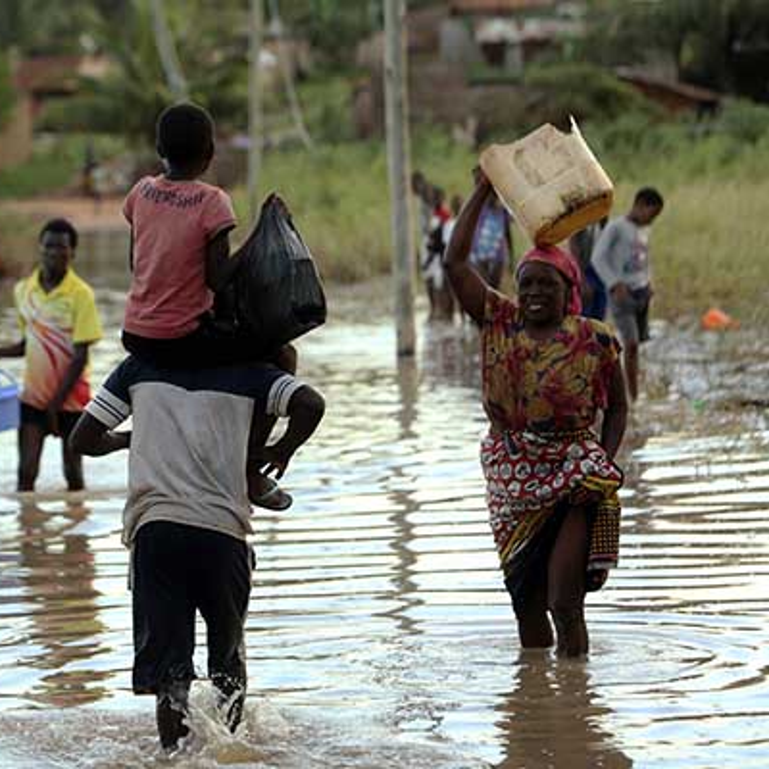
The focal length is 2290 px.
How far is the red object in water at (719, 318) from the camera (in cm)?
2064.1
